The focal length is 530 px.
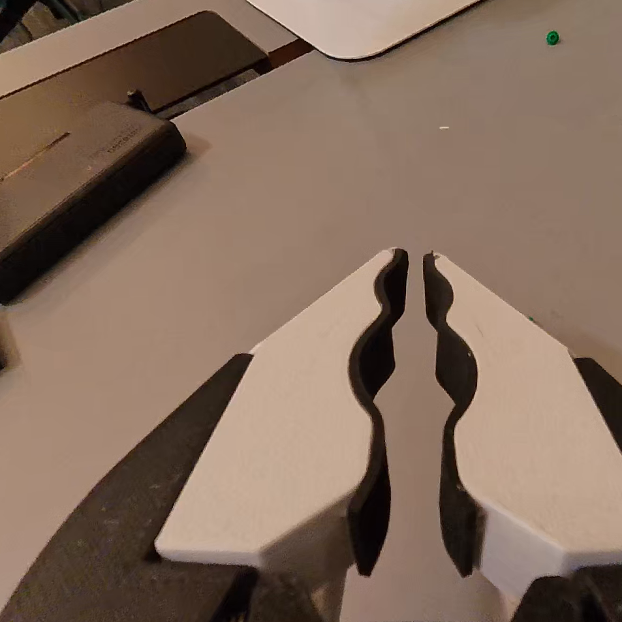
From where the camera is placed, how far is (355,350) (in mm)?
98

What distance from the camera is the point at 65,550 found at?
72 millimetres

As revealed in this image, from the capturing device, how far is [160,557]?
2.73 inches

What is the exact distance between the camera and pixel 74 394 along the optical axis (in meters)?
0.252

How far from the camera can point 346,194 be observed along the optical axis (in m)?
0.282

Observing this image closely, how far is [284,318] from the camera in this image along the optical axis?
24.6 cm

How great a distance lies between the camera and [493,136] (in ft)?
0.919

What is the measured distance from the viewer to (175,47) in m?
0.413

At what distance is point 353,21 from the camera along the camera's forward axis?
37.7 centimetres
